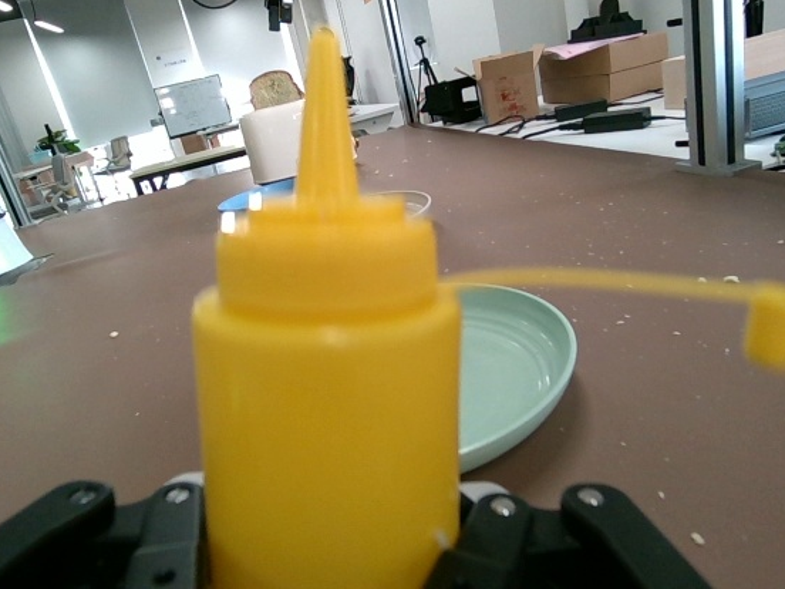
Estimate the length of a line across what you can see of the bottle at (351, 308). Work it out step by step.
True size ~ 4.6 cm
Opposite edges: (194, 308), (460, 308)
Size in pixels = 460 - 194 = 266 px
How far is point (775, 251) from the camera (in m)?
0.40
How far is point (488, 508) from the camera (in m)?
0.11
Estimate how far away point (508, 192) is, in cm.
71.5
